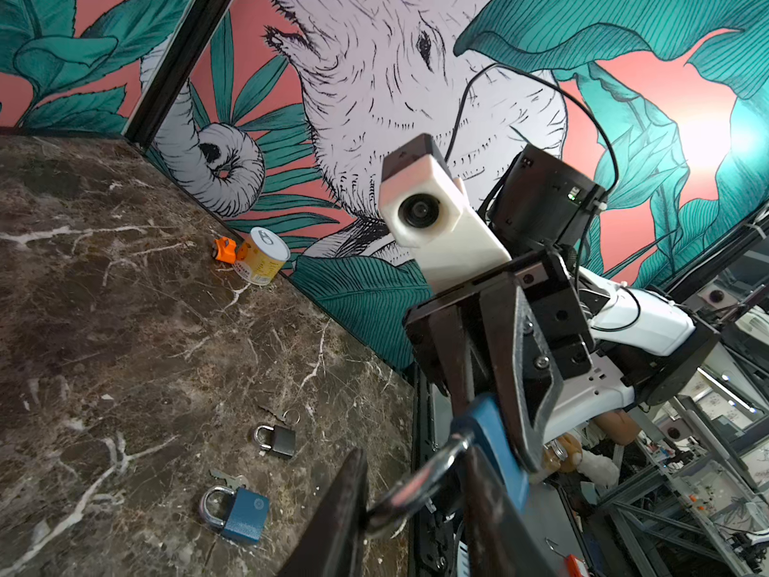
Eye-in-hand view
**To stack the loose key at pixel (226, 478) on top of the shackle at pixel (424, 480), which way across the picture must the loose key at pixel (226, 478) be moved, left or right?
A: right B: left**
A: right

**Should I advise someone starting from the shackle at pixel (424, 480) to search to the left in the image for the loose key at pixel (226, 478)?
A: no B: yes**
B: yes

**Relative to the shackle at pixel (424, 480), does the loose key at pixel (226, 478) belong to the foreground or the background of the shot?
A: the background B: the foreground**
A: the background

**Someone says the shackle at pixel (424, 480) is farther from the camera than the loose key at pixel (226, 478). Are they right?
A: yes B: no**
B: no

